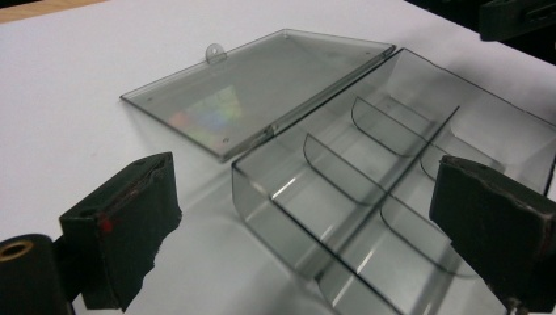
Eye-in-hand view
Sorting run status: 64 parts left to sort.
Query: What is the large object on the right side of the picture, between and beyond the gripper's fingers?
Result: A clear plastic compartment box
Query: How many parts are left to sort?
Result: 64 parts
Query: Depth estimate for the spot at (386, 200), please. I need it in centimetres.
Result: 18.4 cm
Query: Is the spot at (78, 129) farther from the camera than the spot at (420, 51), or is it the other way around?
Result: The spot at (420, 51)
Query: Find the depth of the spot at (447, 103). I need it in centimetres.
Result: 22.6 cm
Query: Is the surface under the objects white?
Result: Yes, the surface is white.
Query: Do you think the empty tray near (394, 163) or the spot at (150, 238) is closer to the camera?
Result: The spot at (150, 238)
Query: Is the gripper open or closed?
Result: The gripper is open.
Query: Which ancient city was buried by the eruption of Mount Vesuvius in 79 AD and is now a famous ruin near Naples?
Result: The city was Pompeii.
